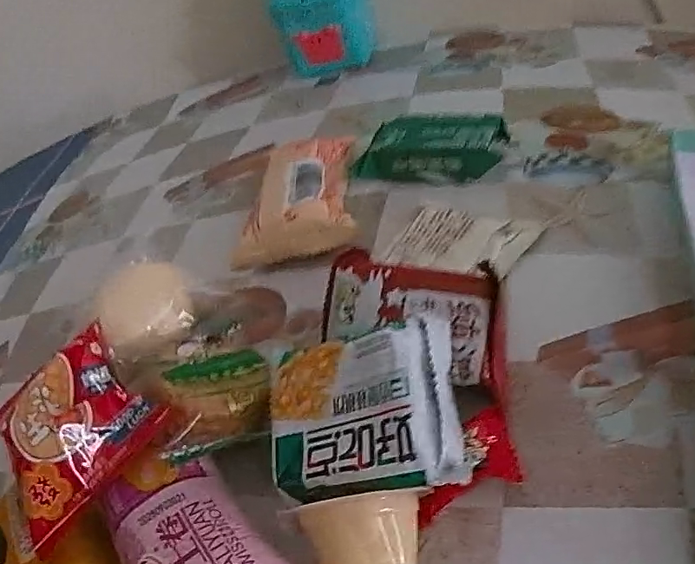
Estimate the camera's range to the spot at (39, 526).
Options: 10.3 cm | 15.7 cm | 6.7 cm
15.7 cm
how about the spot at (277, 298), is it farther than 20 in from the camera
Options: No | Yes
No
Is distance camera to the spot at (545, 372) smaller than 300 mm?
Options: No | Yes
Yes
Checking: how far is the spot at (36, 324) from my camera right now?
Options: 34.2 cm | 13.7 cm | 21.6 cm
34.2 cm
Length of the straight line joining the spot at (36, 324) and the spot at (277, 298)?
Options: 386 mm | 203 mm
203 mm
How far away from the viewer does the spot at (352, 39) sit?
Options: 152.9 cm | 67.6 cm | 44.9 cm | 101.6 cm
44.9 cm
